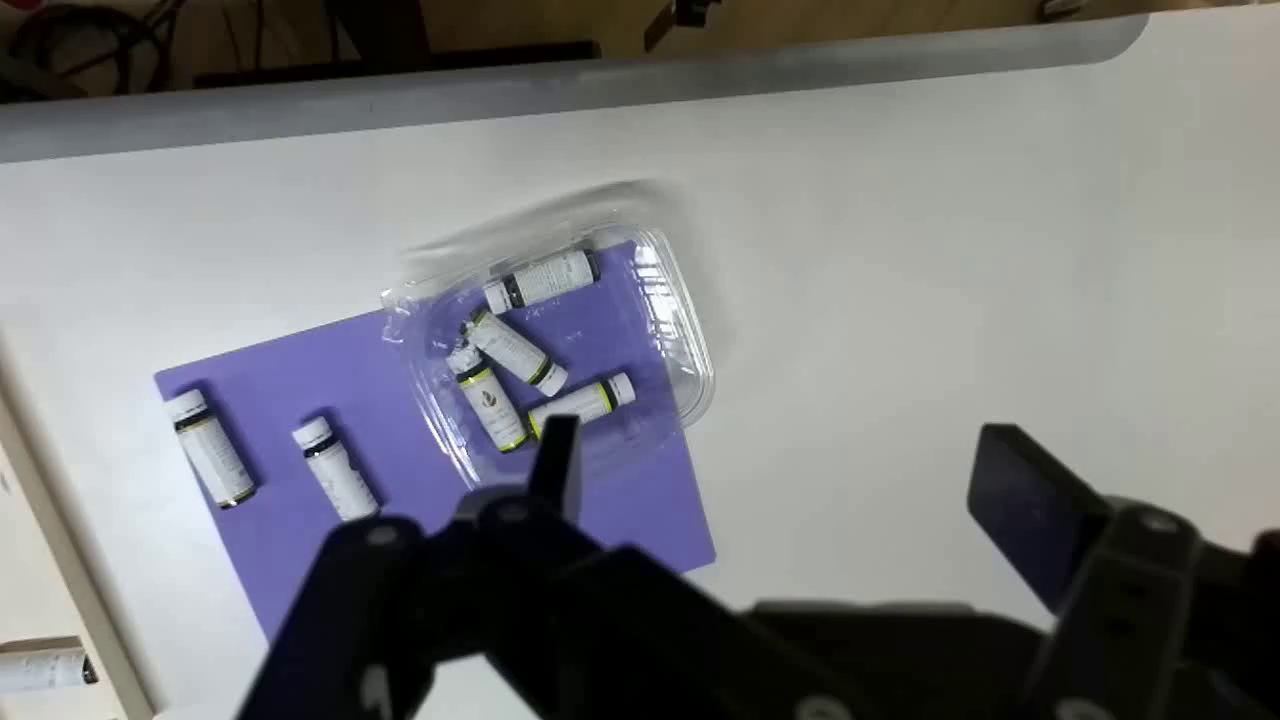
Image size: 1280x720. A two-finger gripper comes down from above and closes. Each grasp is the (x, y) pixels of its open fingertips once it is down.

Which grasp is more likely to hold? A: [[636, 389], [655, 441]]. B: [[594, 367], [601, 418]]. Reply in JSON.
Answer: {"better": "B", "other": "finger_hits_object"}

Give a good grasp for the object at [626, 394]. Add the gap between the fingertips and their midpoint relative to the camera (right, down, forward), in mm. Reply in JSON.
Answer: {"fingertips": [[587, 367], [606, 421]], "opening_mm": 43, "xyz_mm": [-34, 23, 535]}

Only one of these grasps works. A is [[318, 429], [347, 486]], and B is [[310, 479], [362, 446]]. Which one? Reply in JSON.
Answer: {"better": "B", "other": "too_narrow"}

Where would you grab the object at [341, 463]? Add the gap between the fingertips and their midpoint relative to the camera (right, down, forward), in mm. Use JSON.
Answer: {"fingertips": [[304, 477], [365, 447]], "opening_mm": 44, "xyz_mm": [-211, 68, 501]}

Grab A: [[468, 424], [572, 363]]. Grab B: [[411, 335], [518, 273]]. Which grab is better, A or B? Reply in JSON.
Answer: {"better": "A", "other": "finger_hits_object"}

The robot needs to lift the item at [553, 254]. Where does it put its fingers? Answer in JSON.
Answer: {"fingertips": [[449, 402], [563, 342]]}

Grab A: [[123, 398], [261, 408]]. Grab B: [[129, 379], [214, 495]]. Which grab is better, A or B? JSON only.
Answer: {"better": "A", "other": "finger_hits_object"}

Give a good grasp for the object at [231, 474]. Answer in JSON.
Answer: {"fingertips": [[182, 462], [249, 430]]}

